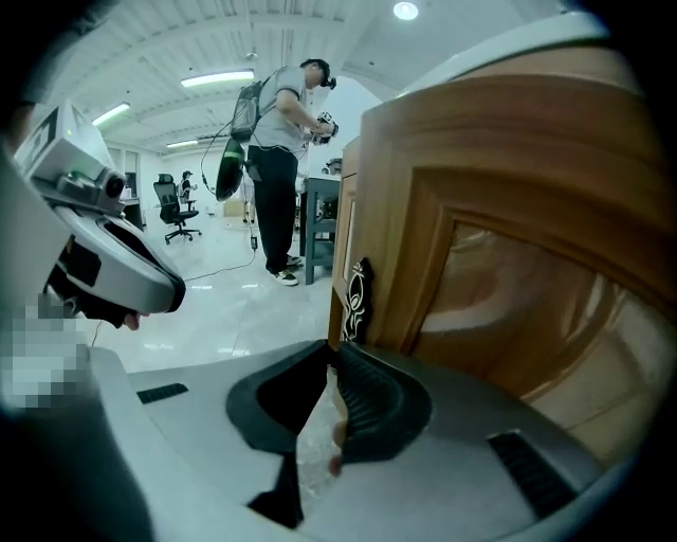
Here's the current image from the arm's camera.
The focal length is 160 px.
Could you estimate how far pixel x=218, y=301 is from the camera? 0.912 metres
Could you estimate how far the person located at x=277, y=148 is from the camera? 0.840 metres
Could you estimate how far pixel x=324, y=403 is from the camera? 0.470 metres
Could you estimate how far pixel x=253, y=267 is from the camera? 1.403 metres
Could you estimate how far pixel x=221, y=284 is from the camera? 1.097 metres
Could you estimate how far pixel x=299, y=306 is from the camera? 0.971 metres
